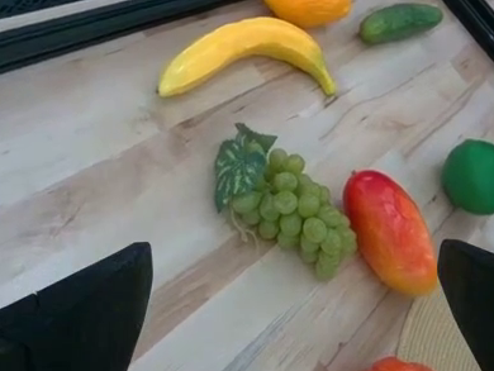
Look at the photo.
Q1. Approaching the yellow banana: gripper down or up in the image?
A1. up

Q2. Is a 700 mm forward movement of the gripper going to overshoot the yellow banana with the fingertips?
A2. yes

